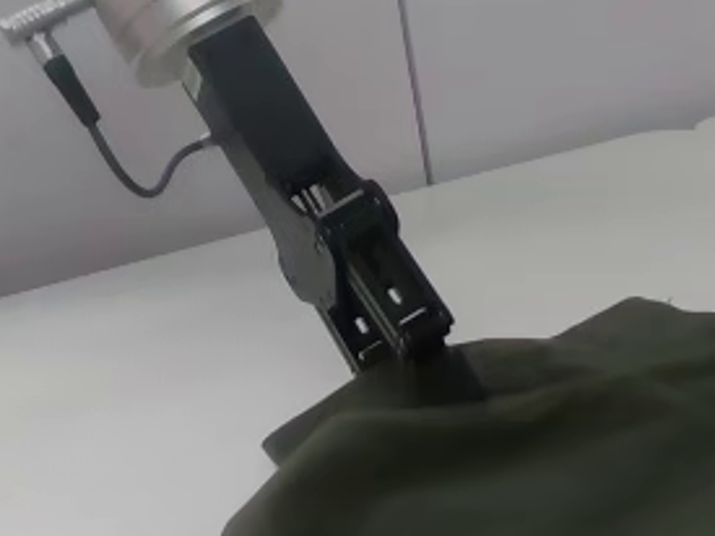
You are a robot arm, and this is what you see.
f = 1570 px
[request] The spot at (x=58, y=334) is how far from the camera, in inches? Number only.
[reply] 29.8
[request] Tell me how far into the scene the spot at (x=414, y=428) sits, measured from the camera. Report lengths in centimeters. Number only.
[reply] 50.7
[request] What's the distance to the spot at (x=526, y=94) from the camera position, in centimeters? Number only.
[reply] 94.3
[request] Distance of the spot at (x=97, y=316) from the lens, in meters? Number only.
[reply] 0.776
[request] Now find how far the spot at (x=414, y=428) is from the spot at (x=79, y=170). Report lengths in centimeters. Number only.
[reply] 41.3
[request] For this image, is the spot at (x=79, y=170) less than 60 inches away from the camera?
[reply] Yes
